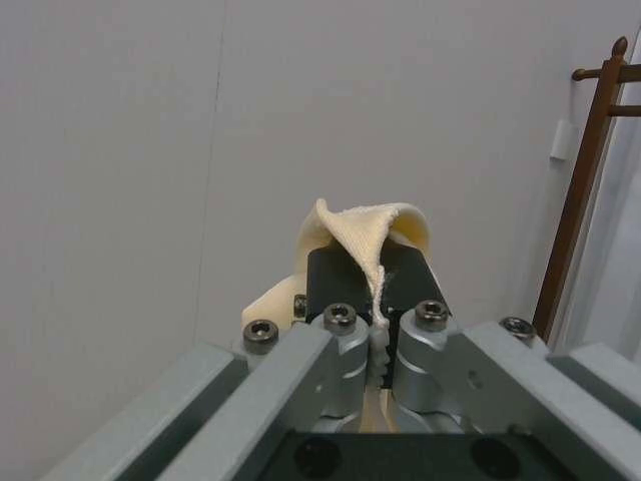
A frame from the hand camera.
Question: Can you tell how far point <621, 346> is from the camera? Answer in m. Round it.
Answer: roughly 1.17 m

Question: how far apart point <621, 346> and point <344, 200>
Answer in m. Round it.
Answer: roughly 1.10 m

Question: Find the distance between point <242, 303> and the camera. Answer in m. Round it.
Answer: roughly 0.53 m

Question: Tell me the distance from the viewpoint to point <344, 200>. Answer in m. Round it.
Answer: roughly 0.59 m

